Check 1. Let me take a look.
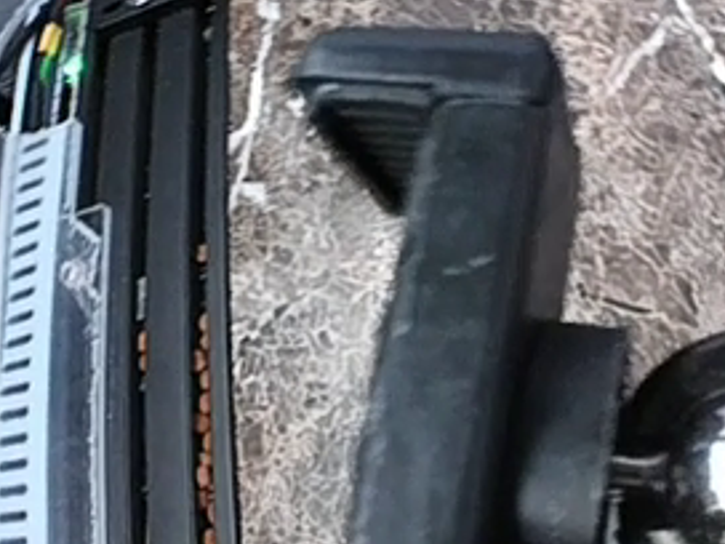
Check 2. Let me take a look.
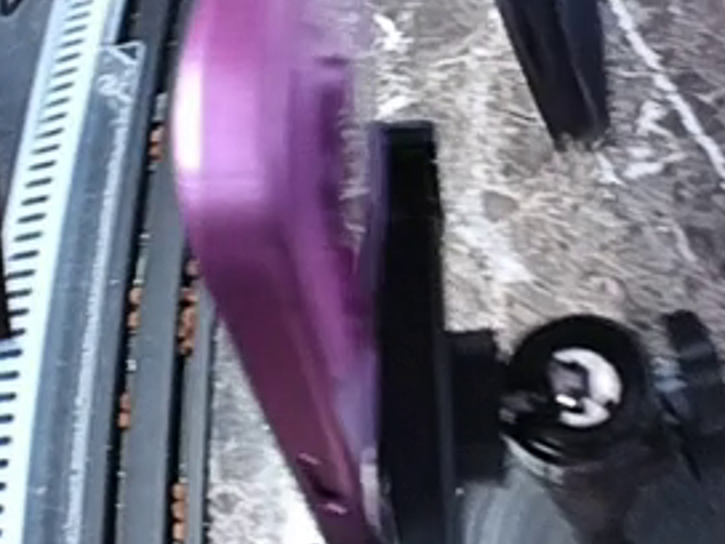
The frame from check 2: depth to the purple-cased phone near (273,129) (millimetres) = 54
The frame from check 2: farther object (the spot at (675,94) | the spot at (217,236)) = spot at (675,94)
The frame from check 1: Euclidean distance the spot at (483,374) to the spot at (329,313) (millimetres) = 254
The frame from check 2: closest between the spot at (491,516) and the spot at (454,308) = spot at (491,516)
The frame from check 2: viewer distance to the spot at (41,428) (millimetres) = 399
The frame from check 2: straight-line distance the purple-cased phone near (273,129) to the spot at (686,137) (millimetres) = 370
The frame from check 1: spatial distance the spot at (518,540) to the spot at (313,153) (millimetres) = 290
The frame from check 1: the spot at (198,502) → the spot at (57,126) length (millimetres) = 199
